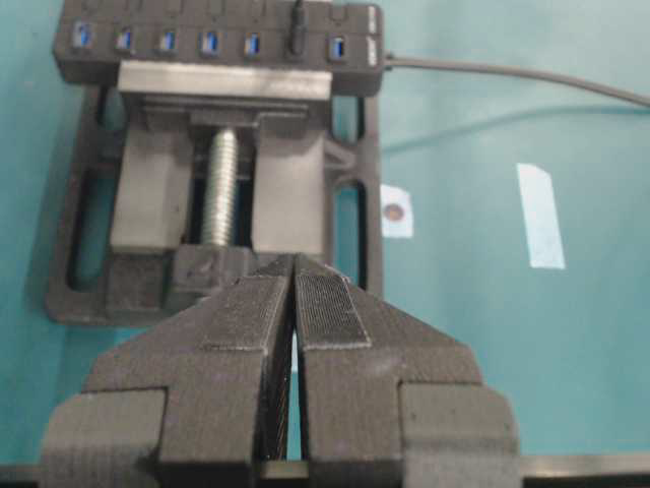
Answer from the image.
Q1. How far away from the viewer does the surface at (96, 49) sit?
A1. 299 millimetres.

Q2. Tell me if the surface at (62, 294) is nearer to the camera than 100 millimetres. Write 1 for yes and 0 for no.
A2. 0

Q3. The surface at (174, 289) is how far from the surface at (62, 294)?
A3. 69 millimetres.

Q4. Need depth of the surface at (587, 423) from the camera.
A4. 295 millimetres.

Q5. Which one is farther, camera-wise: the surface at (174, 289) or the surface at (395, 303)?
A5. The surface at (395, 303).

